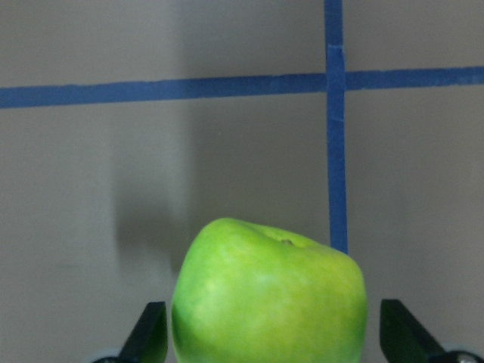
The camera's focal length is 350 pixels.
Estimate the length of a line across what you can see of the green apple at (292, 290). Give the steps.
Physical size ≈ 8.8 cm
Endpoints: (175, 290), (364, 290)
Apparent size = 364 - 175 = 189 px
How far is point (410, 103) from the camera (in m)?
0.195
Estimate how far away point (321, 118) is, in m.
0.191
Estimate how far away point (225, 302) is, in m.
0.145
